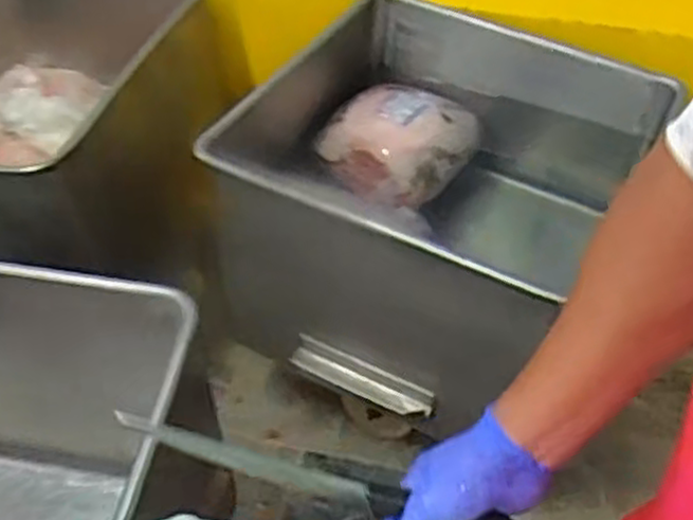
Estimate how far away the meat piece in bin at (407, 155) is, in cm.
157.8
